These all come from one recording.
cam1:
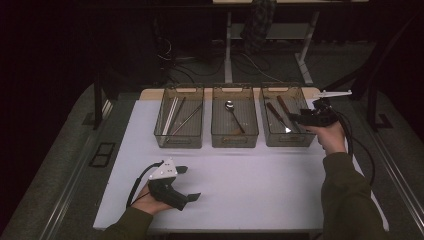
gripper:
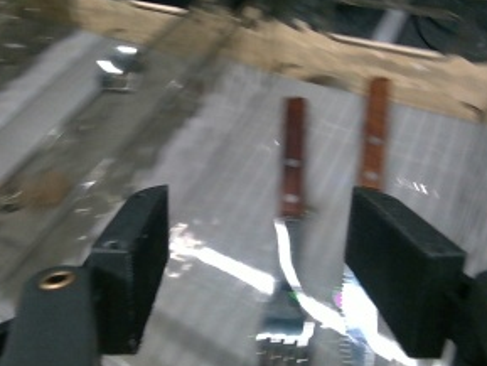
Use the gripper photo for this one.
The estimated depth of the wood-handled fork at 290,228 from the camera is 21.5 centimeters.
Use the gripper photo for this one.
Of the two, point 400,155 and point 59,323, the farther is point 400,155.
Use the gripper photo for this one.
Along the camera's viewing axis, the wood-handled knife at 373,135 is 23.9 centimeters out.
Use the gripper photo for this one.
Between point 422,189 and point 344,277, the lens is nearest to point 344,277.
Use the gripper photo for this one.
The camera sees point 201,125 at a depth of 27.3 centimeters.
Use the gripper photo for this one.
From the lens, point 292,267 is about 20.2 centimeters away.
